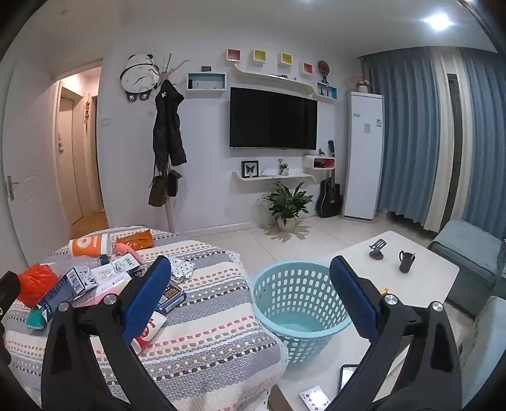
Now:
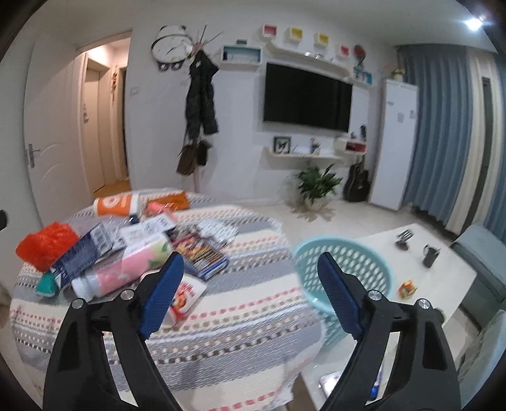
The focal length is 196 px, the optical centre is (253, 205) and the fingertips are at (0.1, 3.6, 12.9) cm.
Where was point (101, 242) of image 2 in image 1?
[75, 283]
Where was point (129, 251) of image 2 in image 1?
[100, 289]
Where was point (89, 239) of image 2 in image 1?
[66, 280]
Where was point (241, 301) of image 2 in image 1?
[198, 330]
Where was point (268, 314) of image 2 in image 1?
[222, 341]
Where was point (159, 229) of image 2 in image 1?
[125, 268]
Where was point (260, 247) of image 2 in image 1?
[216, 279]
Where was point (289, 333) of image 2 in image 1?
[241, 357]
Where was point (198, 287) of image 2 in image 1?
[159, 320]
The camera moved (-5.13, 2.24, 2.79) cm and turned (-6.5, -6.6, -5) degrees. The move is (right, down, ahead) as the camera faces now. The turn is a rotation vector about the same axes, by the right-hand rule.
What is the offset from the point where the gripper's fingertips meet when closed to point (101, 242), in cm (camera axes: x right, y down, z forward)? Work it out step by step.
In image 1: (75, 283)
Lens distortion: too large to triangulate
Depth by eye ≈ 18.1 cm
Right of the camera ≈ -18.5 cm
Down from the camera ≈ 4.5 cm
Offset = (right, down, depth) - fingertips = (-18.5, 4.5, 18.1) - (0.1, 3.6, 12.9) = (-18.6, 0.9, 5.2) cm
Between the fingers? no
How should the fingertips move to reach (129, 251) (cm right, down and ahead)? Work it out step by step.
In image 1: (100, 289)
Lens distortion: too large to triangulate
Depth by eye ≈ 22.7 cm
Right of the camera ≈ -17.2 cm
Down from the camera ≈ 6.4 cm
Offset = (right, down, depth) - fingertips = (-17.2, 6.4, 22.7) - (0.1, 3.6, 12.9) = (-17.3, 2.8, 9.8) cm
Between the fingers? no
